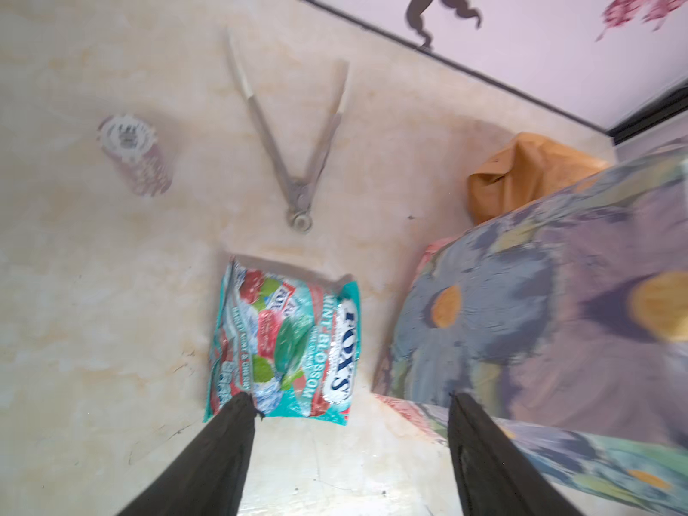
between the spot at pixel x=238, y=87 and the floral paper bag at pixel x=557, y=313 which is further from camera the spot at pixel x=238, y=87
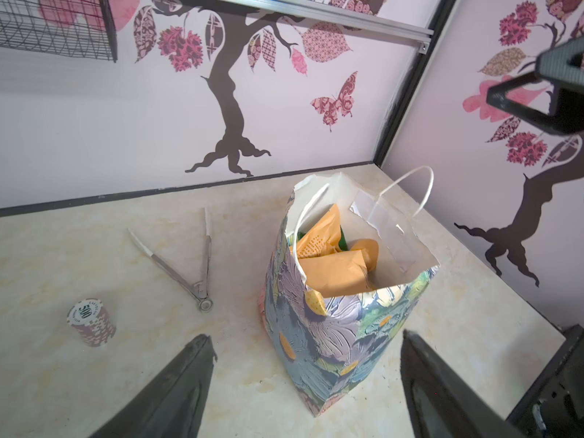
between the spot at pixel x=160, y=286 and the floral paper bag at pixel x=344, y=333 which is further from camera the spot at pixel x=160, y=286
